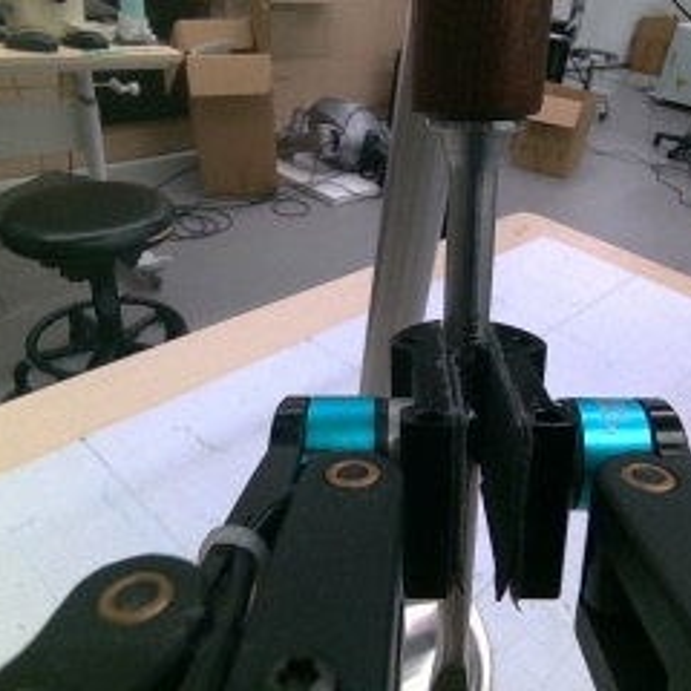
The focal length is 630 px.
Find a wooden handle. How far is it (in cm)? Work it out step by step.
Location: (479, 35)
Endpoints: (416, 60), (545, 60)
Span in the image = 545 - 416 = 129 px
True span ≈ 1.9 cm
Distance from the camera = focal length · true span / span in the image = 630 · 1.9 / 129 = 9.3 cm
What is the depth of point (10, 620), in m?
0.31
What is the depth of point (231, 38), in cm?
247.0
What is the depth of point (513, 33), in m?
0.09
